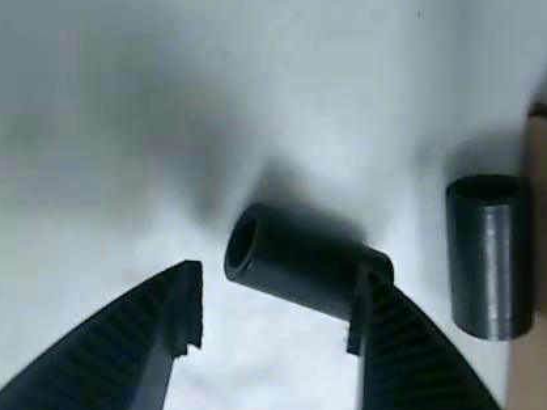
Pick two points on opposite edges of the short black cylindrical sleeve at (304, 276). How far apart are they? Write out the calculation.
Physical size ≈ 1.9 cm
Opposite edges: (295, 302), (321, 230)
Size in pixels = √((321 - 295)² + (302 - 230)²) = 77 px
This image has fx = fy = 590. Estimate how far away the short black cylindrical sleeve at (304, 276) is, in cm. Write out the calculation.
Distance = focal length · physical size / size in pixels = 590 · 1.9 / 77 = 14.6 cm
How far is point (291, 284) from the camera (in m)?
0.142
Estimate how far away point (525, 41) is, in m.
0.137
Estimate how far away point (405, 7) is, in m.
0.131
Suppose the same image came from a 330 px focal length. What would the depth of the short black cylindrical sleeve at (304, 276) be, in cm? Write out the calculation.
Distance = focal length · physical size / size in pixels = 330 · 1.9 / 77 = 8.1 cm
